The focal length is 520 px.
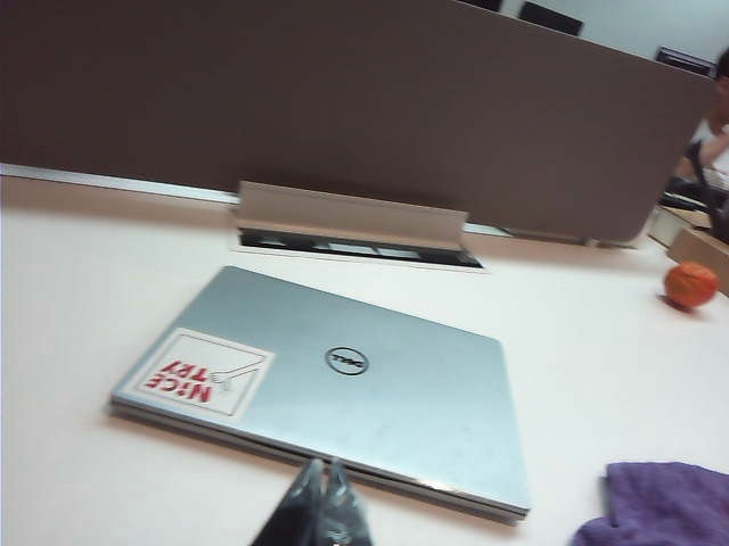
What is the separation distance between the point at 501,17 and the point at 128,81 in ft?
1.690

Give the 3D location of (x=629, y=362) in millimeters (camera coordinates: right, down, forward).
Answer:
(329, 114, 670)

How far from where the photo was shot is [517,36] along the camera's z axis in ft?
2.497

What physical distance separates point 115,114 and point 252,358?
1.419ft

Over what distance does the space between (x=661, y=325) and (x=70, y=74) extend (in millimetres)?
893

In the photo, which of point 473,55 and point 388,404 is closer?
point 388,404

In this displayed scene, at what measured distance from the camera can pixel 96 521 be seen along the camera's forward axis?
318 millimetres

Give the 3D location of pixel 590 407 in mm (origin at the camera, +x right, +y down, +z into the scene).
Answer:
(233, 144, 559)

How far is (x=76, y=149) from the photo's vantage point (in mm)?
698

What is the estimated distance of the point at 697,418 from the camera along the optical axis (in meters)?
0.593

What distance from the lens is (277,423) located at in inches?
15.69

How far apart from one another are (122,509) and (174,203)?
1.677 ft

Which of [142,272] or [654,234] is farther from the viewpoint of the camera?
[654,234]

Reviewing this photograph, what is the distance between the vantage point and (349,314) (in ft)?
1.843

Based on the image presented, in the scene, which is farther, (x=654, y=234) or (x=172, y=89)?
(x=654, y=234)

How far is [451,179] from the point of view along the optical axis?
86.9 centimetres

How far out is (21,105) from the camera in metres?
0.649
